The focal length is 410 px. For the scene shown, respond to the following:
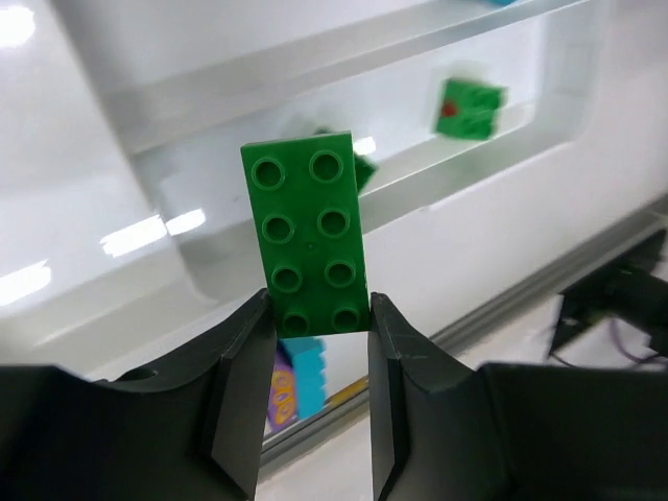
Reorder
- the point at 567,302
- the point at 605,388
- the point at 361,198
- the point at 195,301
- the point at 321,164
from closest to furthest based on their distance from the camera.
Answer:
the point at 605,388
the point at 321,164
the point at 195,301
the point at 361,198
the point at 567,302

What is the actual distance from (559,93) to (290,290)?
0.821 ft

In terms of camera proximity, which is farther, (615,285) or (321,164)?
(615,285)

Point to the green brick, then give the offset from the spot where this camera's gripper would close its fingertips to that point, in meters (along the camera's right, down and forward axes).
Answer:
(310, 235), offset (-0.001, -0.022, -0.027)

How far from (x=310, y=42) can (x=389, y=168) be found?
0.089m

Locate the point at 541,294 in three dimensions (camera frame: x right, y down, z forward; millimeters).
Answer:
(218, 43, 429)

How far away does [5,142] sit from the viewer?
0.159m

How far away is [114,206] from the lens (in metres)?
0.189

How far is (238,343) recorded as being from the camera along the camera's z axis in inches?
3.70

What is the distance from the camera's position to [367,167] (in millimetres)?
217

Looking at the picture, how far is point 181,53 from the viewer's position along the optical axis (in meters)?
0.172

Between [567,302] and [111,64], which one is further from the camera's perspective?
[567,302]

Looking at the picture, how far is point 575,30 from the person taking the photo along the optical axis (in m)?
0.246

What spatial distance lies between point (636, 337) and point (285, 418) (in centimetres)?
58.8

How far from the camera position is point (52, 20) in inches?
5.88

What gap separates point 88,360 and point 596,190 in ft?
1.430

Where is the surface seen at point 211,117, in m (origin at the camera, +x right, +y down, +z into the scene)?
(-0.057, -0.063, 0.189)

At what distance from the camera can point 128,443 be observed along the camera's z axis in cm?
5.1
